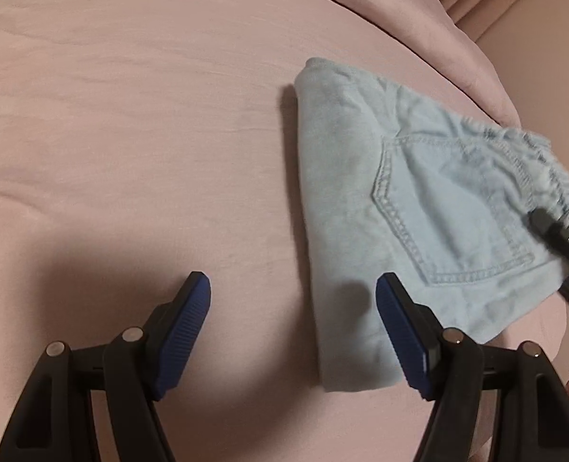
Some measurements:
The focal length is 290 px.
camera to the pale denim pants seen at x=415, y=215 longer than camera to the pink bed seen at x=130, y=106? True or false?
True.
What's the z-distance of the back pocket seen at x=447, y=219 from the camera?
17.3 centimetres.
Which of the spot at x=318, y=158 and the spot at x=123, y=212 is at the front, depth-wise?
The spot at x=123, y=212.
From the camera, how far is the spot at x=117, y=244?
12.0 centimetres.
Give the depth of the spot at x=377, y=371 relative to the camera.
12.5 centimetres.
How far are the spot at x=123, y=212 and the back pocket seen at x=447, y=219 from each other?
19.3 centimetres.
